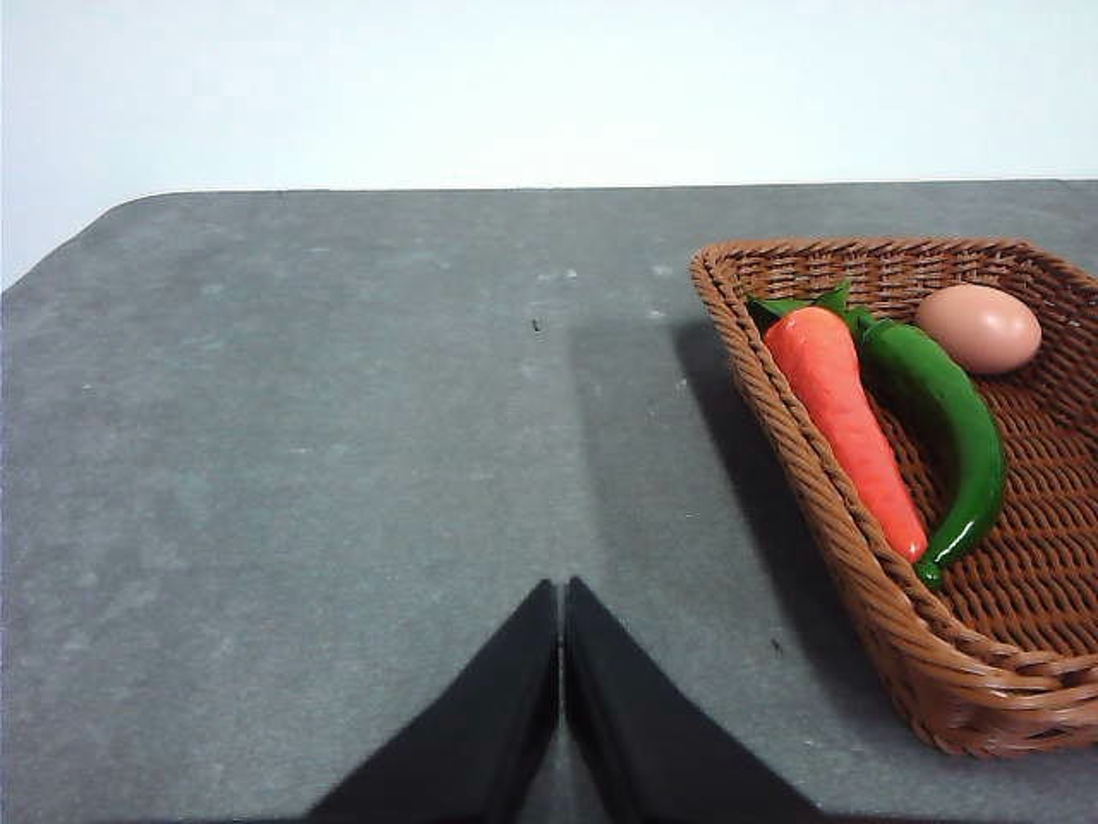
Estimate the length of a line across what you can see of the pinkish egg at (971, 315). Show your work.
Physical size ≈ 5.5 cm
Edges: (943, 288), (1024, 365)
Size in the image = sqrt((1024 - 943)^2 + (365 - 288)^2) = 112 px
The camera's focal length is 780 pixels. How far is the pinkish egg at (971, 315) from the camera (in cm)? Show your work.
Depth = focal length * physical size / size in the image = 780 * 5.5 / 112 = 38.3 cm
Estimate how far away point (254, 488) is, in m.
0.341
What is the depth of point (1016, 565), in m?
0.288
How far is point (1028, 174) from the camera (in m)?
0.780
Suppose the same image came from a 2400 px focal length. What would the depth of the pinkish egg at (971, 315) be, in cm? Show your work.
Depth = focal length * physical size / size in the image = 2400 * 5.5 / 112 = 117.9 cm
